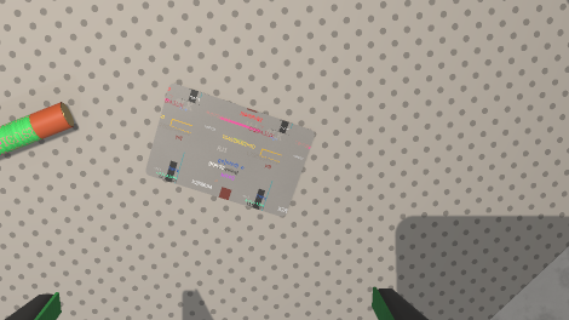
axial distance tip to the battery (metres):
0.130
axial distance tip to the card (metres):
0.146
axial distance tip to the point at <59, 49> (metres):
0.145
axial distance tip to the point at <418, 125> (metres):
0.151
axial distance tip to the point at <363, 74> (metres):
0.150
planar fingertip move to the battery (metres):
left: 0.107 and up: 0.037
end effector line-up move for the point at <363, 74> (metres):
right: 0.076 and up: 0.065
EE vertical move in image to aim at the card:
up
